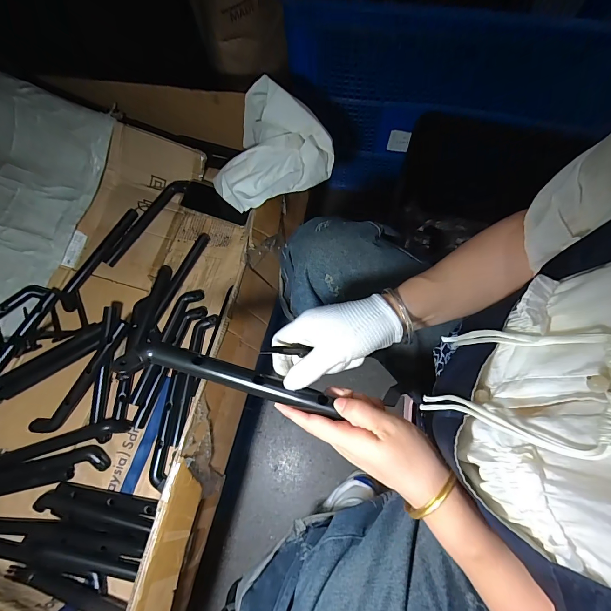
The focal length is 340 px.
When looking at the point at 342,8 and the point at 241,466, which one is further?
the point at 241,466

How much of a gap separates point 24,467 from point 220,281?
0.47 metres

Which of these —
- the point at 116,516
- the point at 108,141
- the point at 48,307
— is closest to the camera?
the point at 116,516

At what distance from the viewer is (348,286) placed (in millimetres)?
469

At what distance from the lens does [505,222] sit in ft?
1.19

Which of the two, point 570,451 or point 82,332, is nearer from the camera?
point 570,451

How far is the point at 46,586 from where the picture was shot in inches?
19.93

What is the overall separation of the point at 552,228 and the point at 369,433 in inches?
9.12

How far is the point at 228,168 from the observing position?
0.63m

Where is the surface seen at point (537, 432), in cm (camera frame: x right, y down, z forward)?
(14.9, 8.2, 21.7)

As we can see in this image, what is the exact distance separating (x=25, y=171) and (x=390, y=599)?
3.152 ft

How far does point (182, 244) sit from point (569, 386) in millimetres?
713

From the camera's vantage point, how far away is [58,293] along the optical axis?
2.220ft

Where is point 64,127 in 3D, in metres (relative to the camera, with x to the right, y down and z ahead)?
(-0.482, -0.355, 0.676)

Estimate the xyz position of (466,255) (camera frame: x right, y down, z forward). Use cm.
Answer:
(16.9, -5.3, 35.6)

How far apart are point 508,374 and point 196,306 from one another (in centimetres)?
58.3

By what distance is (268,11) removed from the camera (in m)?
0.85

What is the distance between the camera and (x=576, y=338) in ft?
0.69

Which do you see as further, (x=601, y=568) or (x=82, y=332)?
(x=82, y=332)

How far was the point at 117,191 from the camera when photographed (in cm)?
75.3

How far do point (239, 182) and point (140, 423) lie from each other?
47.0 centimetres

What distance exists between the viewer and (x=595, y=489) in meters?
0.17

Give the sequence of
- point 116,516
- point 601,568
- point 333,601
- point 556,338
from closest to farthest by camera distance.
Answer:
point 601,568 → point 556,338 → point 333,601 → point 116,516
